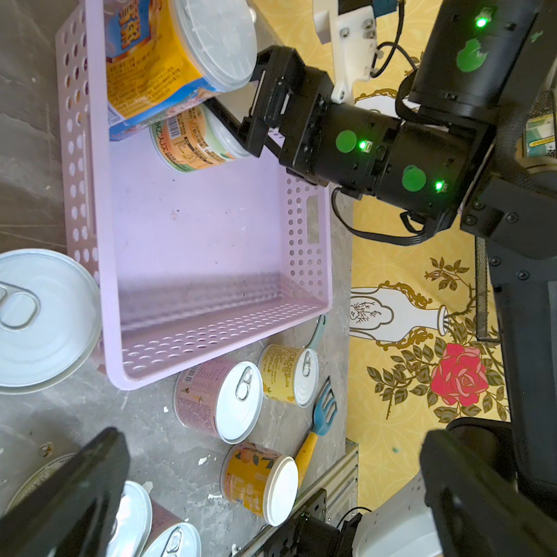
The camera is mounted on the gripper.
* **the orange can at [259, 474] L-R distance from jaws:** 11 mm to the left
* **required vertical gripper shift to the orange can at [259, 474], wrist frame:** 272 mm down
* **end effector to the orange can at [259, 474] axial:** 159 mm
